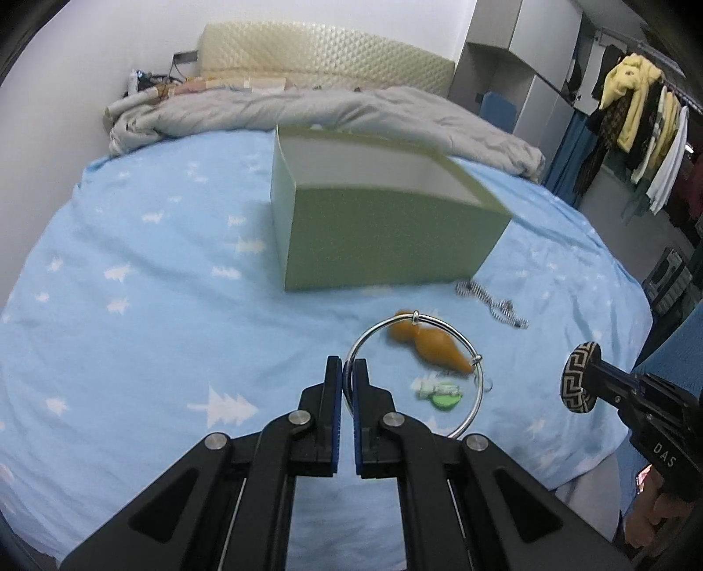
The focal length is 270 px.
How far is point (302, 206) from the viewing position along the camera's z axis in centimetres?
18.6

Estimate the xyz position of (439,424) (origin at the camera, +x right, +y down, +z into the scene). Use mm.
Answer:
(73, 100, 185)

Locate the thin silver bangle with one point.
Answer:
[479,383]

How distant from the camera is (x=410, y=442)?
0.066 m

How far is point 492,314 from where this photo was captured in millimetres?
290

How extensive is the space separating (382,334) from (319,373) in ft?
0.223

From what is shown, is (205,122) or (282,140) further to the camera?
(205,122)

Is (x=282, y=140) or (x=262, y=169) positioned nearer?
(x=282, y=140)

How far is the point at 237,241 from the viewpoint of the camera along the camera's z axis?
0.287 metres

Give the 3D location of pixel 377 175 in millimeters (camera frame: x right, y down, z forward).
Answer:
(46, -175, 370)

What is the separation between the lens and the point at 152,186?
13.60 inches

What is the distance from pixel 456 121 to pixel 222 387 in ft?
4.149

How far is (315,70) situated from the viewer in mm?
1271

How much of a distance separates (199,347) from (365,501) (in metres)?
0.169

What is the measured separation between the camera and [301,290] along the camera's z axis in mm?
253

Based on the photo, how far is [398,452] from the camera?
67mm

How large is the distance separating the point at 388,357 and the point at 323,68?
1831 mm

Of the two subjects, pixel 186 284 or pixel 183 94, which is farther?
pixel 183 94
